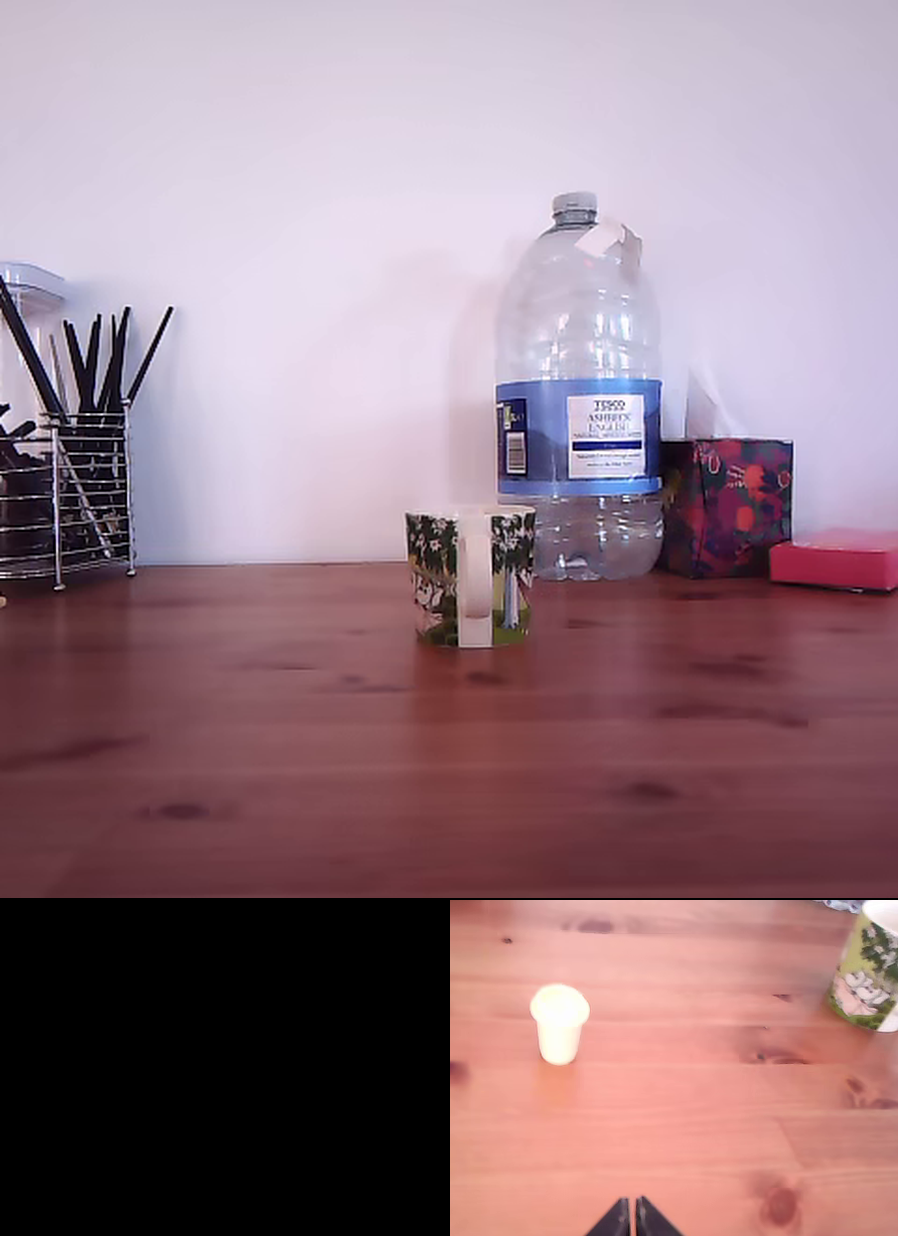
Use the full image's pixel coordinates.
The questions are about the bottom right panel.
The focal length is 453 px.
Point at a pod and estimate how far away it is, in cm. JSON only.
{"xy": [559, 1023], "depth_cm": 27.9}
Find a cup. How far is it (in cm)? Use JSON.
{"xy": [883, 963], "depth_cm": 35.3}
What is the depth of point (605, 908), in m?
0.464
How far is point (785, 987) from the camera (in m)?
0.403
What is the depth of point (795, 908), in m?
0.519
